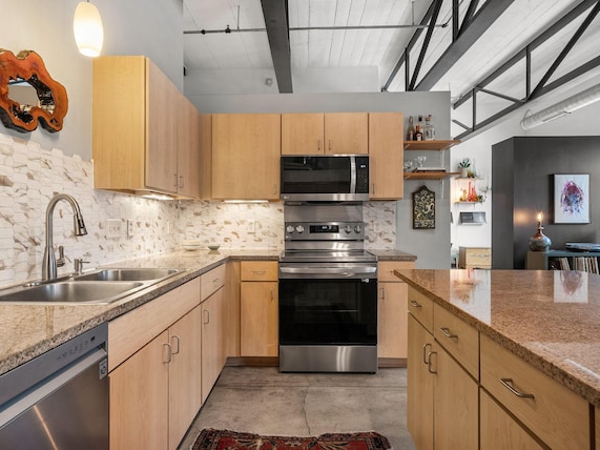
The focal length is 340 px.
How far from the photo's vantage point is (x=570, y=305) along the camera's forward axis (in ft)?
3.63

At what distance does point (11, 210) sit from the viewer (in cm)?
148

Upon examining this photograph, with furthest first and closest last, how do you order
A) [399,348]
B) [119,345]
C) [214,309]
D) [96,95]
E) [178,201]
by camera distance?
[178,201] > [399,348] > [214,309] > [96,95] > [119,345]

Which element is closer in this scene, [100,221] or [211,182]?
[100,221]

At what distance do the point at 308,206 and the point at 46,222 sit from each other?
218cm

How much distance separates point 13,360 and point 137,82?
68.4 inches

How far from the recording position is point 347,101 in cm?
347

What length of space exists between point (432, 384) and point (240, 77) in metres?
4.39

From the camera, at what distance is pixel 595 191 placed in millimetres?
5332

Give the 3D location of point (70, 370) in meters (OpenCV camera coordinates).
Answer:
(-0.61, 0.39, 0.91)

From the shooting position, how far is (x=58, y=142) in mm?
1755

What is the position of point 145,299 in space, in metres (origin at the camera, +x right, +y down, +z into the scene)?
(-0.60, 0.29, 1.33)

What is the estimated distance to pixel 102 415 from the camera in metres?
1.05

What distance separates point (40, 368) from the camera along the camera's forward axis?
2.63 feet

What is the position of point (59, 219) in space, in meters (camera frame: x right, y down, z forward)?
(-1.24, -0.03, 1.76)

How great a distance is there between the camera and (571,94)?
6.04 meters

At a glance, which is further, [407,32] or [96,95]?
[407,32]

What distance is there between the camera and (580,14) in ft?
11.0

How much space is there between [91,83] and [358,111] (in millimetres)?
2321

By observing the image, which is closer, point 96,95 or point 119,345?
point 119,345

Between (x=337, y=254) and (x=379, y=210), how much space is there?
0.65 m

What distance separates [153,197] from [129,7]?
1338 mm

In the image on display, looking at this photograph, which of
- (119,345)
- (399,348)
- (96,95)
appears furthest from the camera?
(399,348)
